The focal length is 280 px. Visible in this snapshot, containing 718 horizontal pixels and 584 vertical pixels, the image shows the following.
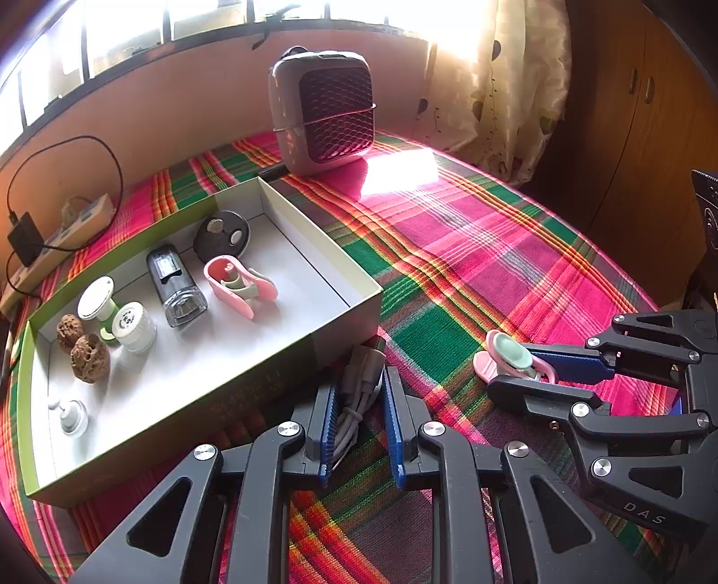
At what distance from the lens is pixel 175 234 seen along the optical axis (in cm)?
16.7

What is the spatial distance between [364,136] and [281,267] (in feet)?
0.624

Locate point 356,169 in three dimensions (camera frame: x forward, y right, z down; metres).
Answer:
(0.277, -0.002, -0.149)

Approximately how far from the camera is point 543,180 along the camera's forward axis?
1.927 feet

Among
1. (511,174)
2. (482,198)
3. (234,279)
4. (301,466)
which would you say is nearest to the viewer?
(301,466)

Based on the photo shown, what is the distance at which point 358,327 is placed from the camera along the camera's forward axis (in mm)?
125

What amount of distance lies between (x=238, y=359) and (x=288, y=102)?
214mm

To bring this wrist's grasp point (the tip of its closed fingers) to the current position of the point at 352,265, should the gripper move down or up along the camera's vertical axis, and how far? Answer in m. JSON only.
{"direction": "up", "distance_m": 0.054}

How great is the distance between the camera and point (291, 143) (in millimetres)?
221

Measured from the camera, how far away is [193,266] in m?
0.172

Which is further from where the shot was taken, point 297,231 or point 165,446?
point 297,231

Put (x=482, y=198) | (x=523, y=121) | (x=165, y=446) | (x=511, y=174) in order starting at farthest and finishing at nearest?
1. (x=511, y=174)
2. (x=523, y=121)
3. (x=482, y=198)
4. (x=165, y=446)

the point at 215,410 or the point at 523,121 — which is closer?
the point at 215,410

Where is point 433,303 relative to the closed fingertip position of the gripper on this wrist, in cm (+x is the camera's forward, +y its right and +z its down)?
(2.8, 4.4, -3.6)

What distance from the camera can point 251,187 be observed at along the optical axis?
7.33 inches

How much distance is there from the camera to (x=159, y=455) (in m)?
0.087

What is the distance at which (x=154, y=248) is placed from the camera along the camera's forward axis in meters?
0.161

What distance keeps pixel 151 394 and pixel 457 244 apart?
223mm

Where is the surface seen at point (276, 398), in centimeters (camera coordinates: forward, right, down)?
(12.1, -3.9, 4.4)

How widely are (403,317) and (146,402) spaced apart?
0.502 ft

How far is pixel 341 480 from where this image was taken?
99mm

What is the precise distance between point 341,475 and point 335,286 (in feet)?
0.330

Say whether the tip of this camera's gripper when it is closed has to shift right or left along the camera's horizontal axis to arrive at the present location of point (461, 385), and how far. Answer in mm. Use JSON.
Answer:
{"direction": "right", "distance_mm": 51}

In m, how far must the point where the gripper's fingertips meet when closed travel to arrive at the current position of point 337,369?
0.011

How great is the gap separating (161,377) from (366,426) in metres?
0.114

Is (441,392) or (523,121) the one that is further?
(523,121)

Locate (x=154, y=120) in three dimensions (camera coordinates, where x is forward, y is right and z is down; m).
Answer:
(0.262, -0.311, -0.281)
